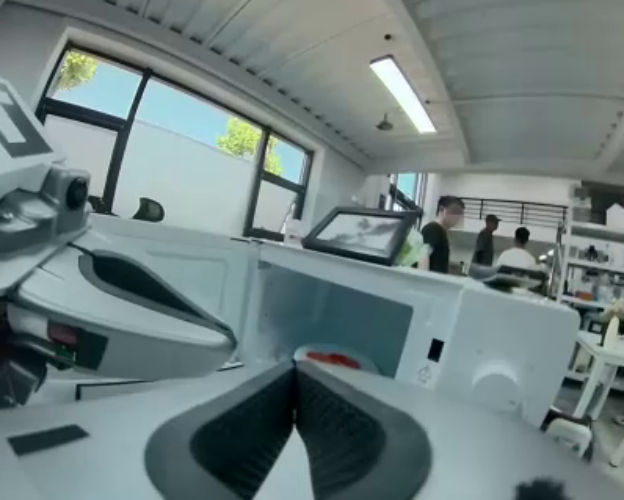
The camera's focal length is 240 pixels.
deeper object, the surface at (113, 375) vs the surface at (500, 336) ... The surface at (500, 336)
excess range of the surface at (471, 97) relative to the surface at (297, 383) ... 183.2 cm
depth margin the surface at (419, 304) over the surface at (118, 295) ... 13.9 cm
est. distance the surface at (419, 304) to the surface at (471, 97) ... 281.0 cm
Distance (the surface at (124, 155), the surface at (118, 295)) ... 265.6 cm
the surface at (124, 155) camera depth ... 183.9 cm
real distance the surface at (500, 336) to the surface at (113, 375) ... 23.5 cm
